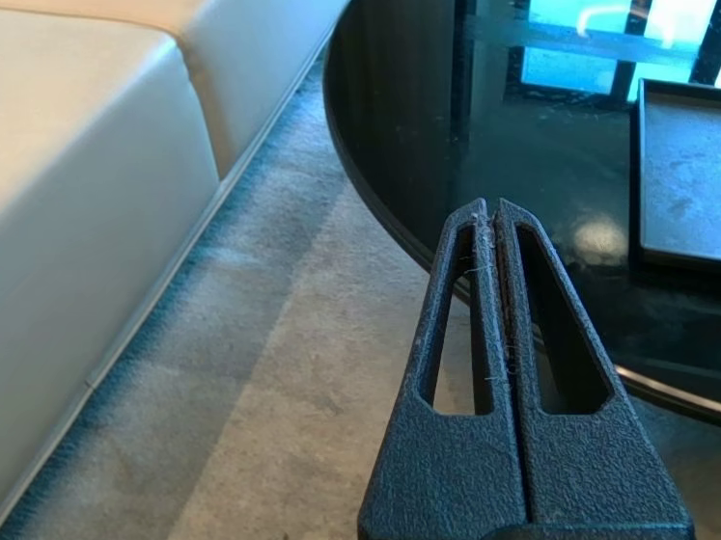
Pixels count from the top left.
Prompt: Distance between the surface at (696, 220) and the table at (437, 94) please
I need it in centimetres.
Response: Around 28.6 centimetres.

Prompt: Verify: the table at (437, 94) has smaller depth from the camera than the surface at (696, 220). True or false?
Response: False.

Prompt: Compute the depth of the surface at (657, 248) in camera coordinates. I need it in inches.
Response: Its depth is about 18.3 inches.

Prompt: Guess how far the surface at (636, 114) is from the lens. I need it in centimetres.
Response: Around 58.6 centimetres.

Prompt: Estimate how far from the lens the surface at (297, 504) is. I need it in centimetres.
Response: The surface at (297, 504) sits about 82.8 centimetres away.

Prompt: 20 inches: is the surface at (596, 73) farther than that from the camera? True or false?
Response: True.

